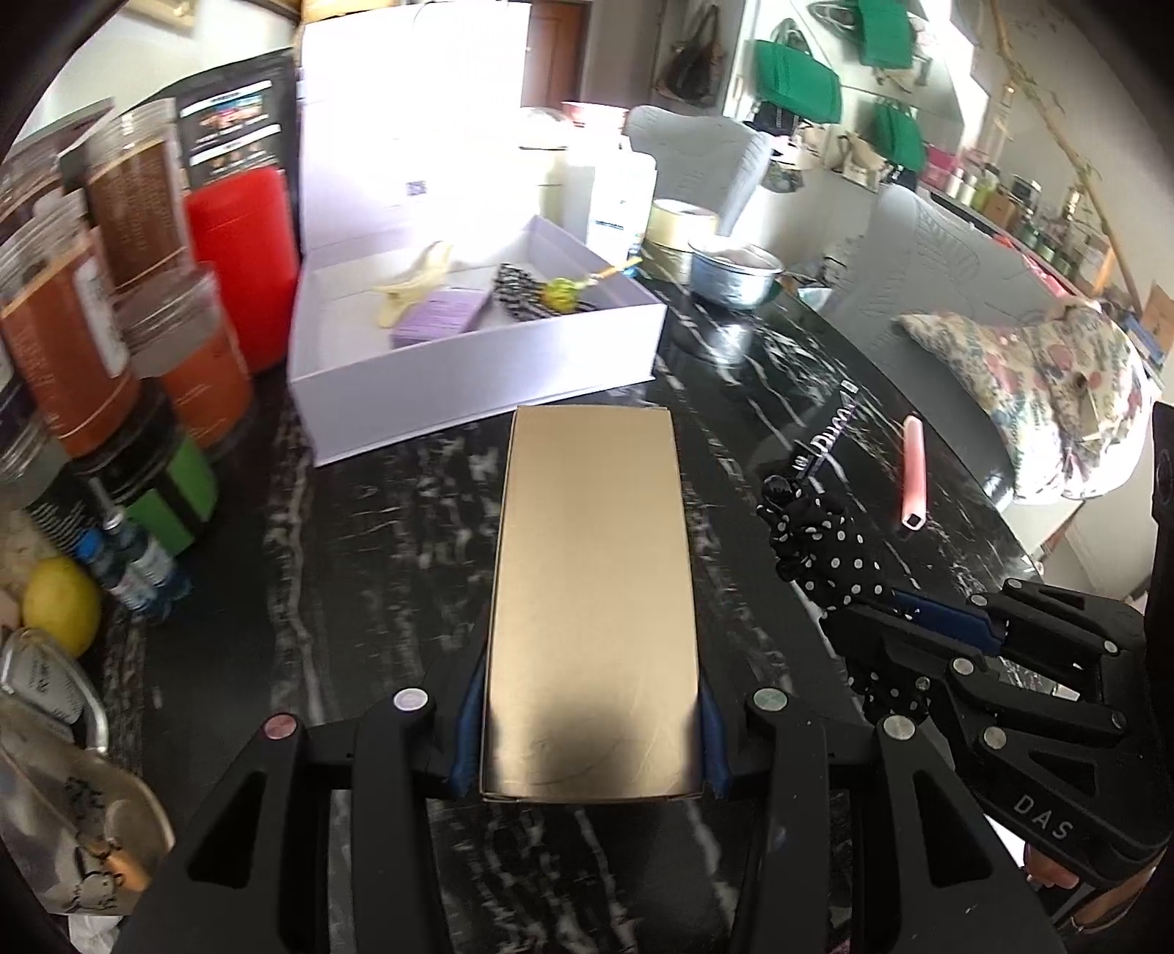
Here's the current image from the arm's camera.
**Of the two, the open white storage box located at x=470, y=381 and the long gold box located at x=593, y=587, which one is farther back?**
open white storage box

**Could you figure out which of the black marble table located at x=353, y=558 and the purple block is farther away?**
purple block

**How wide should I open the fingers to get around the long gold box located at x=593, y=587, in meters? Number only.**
0.043

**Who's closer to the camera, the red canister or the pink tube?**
red canister

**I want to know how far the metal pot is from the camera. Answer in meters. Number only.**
0.358

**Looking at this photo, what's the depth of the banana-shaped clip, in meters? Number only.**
0.322

